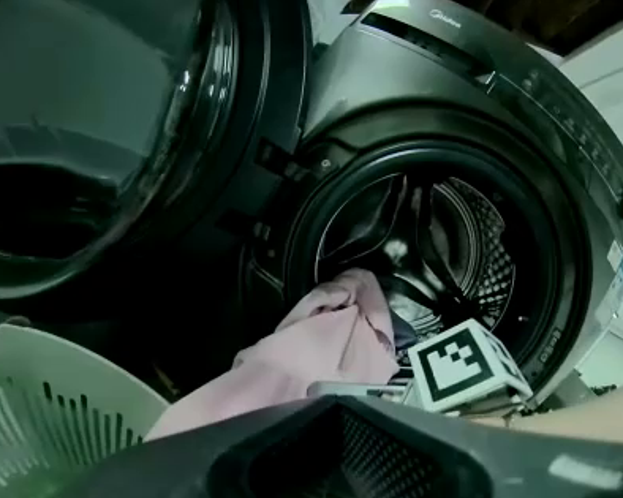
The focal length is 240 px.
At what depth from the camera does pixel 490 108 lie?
222mm

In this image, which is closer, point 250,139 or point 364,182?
point 250,139

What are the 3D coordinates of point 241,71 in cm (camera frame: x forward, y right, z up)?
(18.0, -6.1, 15.1)

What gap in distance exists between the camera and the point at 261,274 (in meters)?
0.332

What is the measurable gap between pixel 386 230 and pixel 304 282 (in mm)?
437

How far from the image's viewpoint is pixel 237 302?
334mm

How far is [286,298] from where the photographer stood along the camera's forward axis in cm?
32.9

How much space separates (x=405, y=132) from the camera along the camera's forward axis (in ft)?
0.861

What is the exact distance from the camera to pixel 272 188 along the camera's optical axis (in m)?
0.262

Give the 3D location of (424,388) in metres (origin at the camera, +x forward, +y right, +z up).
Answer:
(0.153, 0.087, -0.107)

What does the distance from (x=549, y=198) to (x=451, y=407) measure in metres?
0.287

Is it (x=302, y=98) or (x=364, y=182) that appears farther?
(x=364, y=182)

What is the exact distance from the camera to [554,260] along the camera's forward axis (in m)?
0.227

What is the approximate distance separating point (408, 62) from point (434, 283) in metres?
0.617

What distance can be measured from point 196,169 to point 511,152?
0.347 metres

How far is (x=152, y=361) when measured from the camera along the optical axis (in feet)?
1.420

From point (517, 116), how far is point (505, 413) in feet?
1.065

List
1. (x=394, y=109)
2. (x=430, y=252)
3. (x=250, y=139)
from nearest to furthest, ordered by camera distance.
(x=250, y=139) → (x=394, y=109) → (x=430, y=252)

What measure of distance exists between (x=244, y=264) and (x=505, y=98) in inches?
15.83

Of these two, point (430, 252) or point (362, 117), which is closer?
point (362, 117)

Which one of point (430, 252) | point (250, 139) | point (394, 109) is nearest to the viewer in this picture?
point (250, 139)

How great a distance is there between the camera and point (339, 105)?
0.884 ft

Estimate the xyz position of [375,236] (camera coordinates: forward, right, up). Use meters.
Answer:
(0.692, 0.189, 0.040)
